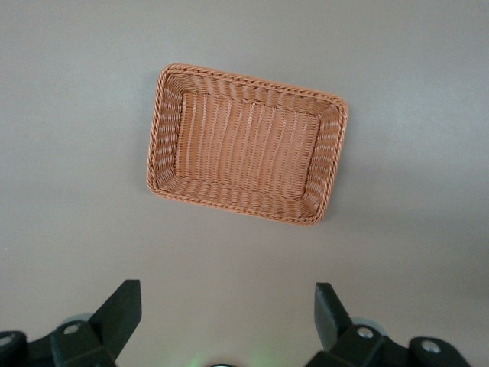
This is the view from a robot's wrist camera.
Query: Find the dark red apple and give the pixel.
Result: The camera can't see the dark red apple from here.
